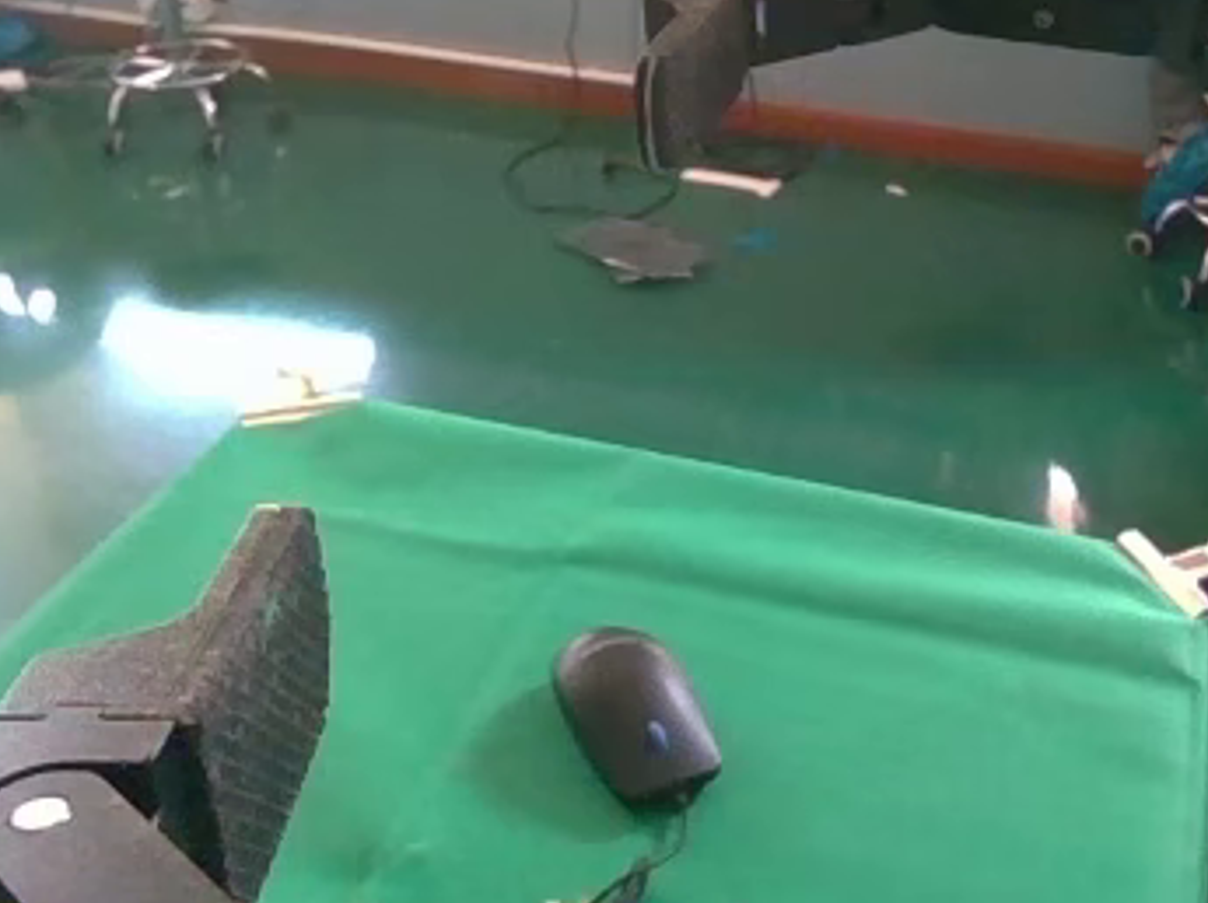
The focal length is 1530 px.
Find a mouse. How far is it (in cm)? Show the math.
Pixel: (639, 712)
Edge pixels: (592, 630), (680, 805)
Size in the image = √((680 − 592)² + (805 − 630)²) = 196 px
Actual size ≈ 9.5 cm
Distance from the camera = focal length × actual size ÷ size in the image = 1530 × 9.5 ÷ 196 = 74.2 cm
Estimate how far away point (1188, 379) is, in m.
2.75
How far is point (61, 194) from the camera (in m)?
3.16
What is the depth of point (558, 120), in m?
3.67
